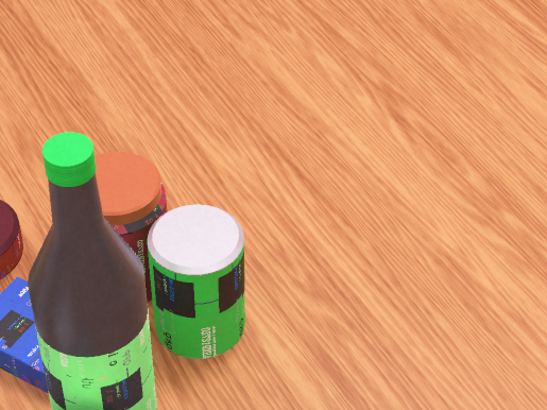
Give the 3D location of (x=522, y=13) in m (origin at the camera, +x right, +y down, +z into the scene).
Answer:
(0.267, -0.206, 1.363)

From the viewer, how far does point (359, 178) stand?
1.179m

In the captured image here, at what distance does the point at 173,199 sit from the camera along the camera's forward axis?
115.8cm

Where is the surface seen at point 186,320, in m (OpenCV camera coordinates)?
(-0.068, 0.089, 0.990)

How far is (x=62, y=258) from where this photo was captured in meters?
0.801

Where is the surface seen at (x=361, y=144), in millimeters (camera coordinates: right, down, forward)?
(84, -57, 1212)

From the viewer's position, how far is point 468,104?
125.5 centimetres

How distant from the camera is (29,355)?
39.24 inches

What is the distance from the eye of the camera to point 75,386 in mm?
865

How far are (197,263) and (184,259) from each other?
0.011 metres

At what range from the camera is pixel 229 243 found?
96.9 centimetres

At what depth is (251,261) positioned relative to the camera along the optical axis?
3.624ft

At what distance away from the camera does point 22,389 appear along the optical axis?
3.305 feet

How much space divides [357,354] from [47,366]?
275 mm
